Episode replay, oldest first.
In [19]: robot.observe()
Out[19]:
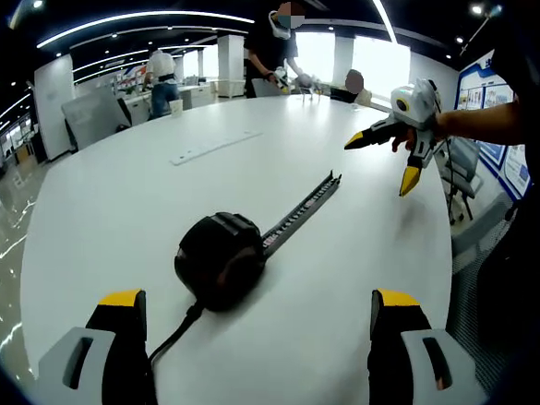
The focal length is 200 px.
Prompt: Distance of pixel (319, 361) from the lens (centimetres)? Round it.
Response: 13

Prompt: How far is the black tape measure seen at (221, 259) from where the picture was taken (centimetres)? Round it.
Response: 14

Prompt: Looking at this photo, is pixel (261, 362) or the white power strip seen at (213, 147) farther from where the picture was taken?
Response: white power strip seen at (213, 147)

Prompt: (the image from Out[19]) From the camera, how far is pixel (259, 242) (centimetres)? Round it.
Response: 17

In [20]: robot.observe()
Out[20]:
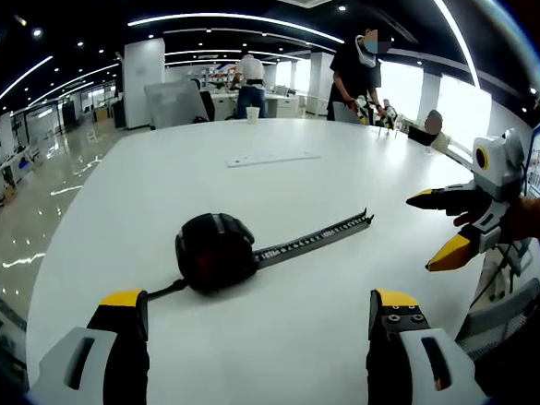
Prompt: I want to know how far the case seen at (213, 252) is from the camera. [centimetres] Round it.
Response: 17

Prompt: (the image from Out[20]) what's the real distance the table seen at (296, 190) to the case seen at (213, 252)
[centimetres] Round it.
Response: 27

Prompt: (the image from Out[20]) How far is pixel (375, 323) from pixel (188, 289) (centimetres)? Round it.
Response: 20

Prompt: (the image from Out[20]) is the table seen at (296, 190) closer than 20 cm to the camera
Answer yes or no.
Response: no

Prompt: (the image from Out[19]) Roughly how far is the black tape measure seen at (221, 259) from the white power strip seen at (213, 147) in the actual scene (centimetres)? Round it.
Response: 41

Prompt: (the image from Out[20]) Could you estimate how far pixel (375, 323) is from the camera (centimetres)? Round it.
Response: 8

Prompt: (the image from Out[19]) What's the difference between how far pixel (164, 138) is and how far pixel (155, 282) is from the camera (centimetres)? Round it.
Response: 37

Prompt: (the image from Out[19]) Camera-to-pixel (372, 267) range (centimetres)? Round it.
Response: 22

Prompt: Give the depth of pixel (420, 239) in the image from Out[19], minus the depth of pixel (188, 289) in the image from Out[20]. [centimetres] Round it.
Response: 5

